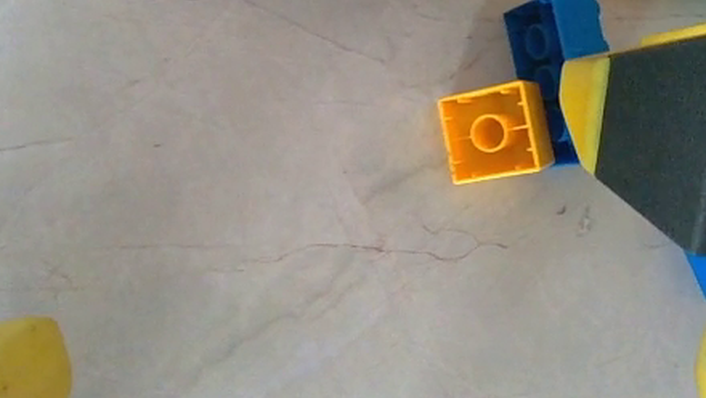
(1) In an image editor, if I drag the yellow brick near (493, 134) horizontally until it overlaps the gripper, which direction, right or left, do I drag?
Options: right | left
Solution: left
(2) Would the yellow brick near (493, 134) be cut away before the middle if you cropped the photo bit by bit from its left side?
Options: yes | no
Solution: no
